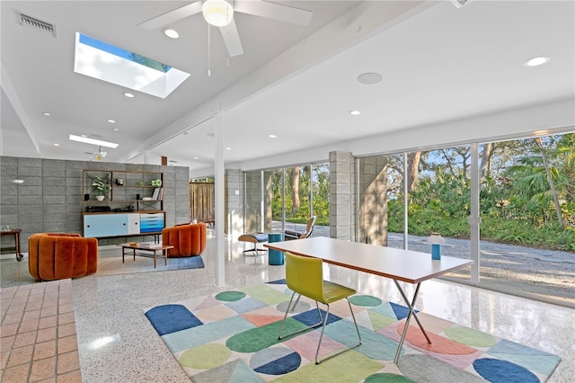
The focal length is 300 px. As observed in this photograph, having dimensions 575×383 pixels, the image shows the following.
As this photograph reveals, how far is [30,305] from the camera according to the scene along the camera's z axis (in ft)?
7.95

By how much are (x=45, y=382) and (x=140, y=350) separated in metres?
1.10

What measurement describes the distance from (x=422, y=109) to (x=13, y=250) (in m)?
8.01

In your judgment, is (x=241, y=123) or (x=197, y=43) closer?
(x=197, y=43)

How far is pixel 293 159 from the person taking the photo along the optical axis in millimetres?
7848

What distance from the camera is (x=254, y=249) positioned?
6406 mm

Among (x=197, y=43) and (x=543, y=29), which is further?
(x=197, y=43)

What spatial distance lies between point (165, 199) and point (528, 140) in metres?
7.76

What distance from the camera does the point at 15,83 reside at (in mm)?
4004

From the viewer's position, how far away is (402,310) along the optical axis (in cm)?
324

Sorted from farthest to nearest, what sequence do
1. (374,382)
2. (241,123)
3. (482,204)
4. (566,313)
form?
(241,123) > (482,204) > (566,313) > (374,382)

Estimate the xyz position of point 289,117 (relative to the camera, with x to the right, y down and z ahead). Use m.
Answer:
(0.04, -1.17, 4.70)

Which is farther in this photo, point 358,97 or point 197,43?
point 358,97

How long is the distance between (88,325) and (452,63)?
166 inches

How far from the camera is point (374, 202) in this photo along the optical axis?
6.29 meters

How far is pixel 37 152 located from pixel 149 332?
9.04 metres

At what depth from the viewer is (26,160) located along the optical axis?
6.45 m

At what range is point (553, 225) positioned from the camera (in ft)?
12.6

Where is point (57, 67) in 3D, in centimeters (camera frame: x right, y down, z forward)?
(-280, -150, 361)

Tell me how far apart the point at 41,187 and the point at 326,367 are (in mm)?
7429

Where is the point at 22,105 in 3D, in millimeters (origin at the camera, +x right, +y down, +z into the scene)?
(-4413, -1431, 4949)

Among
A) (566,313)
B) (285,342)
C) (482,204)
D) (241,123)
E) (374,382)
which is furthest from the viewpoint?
(241,123)

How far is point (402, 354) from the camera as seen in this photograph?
7.75 ft
